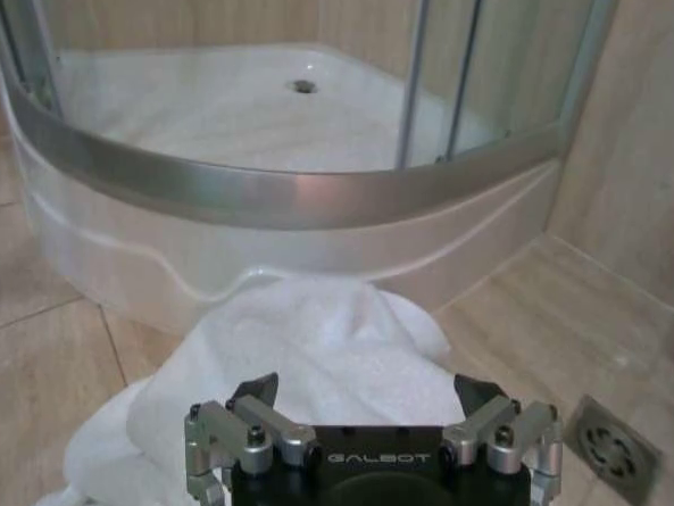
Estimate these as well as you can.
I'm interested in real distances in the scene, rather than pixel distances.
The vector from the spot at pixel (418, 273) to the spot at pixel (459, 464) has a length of 18.3 in.
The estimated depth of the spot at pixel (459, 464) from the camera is 4.9 in.
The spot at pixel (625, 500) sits 17.0 in from the camera.
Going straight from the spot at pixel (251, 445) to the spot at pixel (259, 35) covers 47.3 in.
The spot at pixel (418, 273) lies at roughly 22.8 in from the camera.
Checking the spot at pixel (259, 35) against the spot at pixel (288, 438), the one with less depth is the spot at pixel (288, 438).
